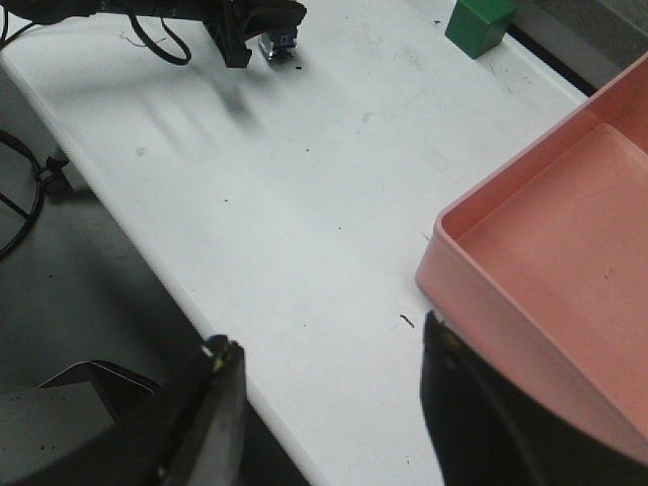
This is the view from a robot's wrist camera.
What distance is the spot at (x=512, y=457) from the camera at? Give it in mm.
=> ~73 millimeters
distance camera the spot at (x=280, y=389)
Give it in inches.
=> ~15.1 inches
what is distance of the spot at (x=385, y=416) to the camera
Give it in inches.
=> ~15.1 inches
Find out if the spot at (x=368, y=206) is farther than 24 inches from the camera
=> No
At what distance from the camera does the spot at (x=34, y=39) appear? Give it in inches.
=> ~20.2 inches
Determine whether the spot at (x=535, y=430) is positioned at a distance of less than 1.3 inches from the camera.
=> No
